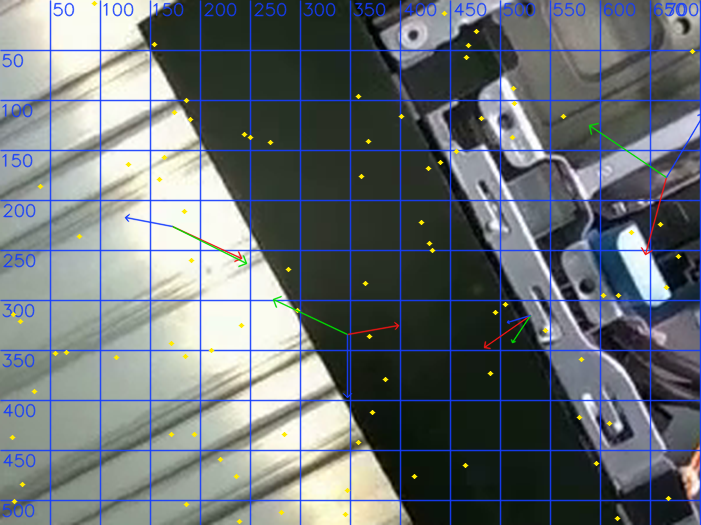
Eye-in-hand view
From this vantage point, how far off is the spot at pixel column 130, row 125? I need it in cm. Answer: Measured from the camera, the spot at pixel column 130, row 125 is 34 centimetres away.
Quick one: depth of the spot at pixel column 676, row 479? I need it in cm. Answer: The camera's distance to the spot at pixel column 676, row 479 comes out to 18 centimetres.
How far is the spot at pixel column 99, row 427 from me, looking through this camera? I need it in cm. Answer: The picture puts the spot at pixel column 99, row 427 at a depth of 36 centimetres.
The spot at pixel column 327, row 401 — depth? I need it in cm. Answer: The spot at pixel column 327, row 401 lies at roughly 35 centimetres from the camera.
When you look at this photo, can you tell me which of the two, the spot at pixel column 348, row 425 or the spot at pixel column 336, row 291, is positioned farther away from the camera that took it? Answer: Of the spot at pixel column 348, row 425 and the spot at pixel column 336, row 291, the one sitting further away is the spot at pixel column 348, row 425.
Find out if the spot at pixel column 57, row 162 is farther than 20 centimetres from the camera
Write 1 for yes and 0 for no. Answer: 1
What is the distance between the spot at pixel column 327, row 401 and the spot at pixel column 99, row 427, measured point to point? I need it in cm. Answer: Measured point to point, the spot at pixel column 327, row 401 and the spot at pixel column 99, row 427 are 8 centimetres apart.
